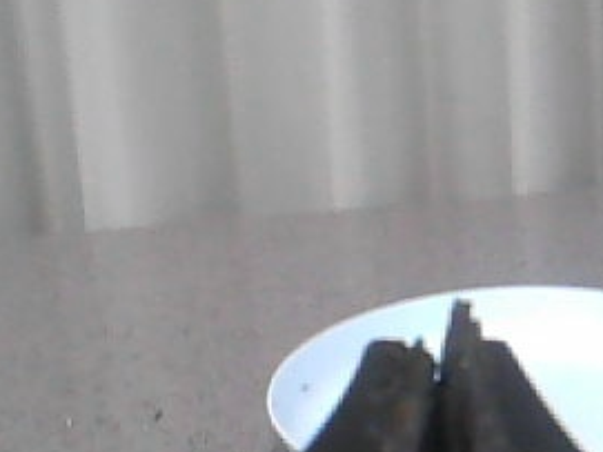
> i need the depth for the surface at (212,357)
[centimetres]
Somewhere near 52.4 cm.
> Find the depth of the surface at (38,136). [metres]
Roughly 0.786 m.
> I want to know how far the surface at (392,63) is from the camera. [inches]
It's about 29.6 in away.
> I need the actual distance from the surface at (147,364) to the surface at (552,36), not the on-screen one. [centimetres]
Roughly 37.8 cm.
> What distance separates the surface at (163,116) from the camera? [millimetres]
Looks like 767 mm.
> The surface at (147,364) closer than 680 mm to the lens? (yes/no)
yes
